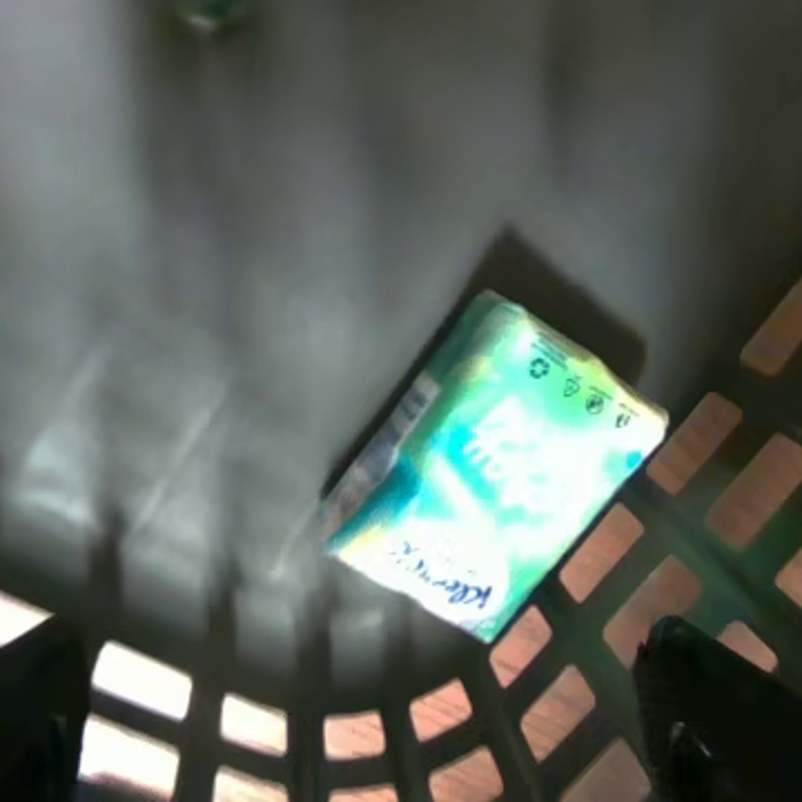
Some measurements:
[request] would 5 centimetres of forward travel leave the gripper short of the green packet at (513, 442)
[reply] Yes.
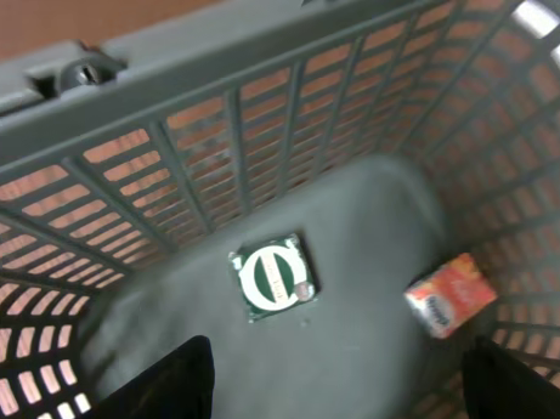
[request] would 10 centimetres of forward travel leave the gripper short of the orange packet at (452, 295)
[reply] Yes.
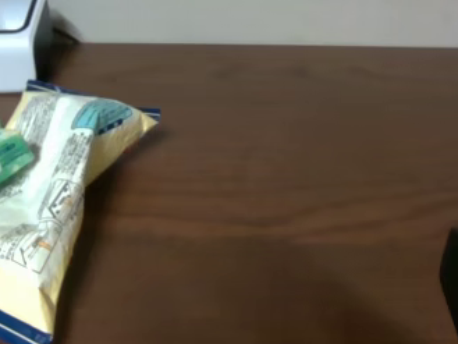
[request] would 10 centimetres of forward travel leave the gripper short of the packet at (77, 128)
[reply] Yes.
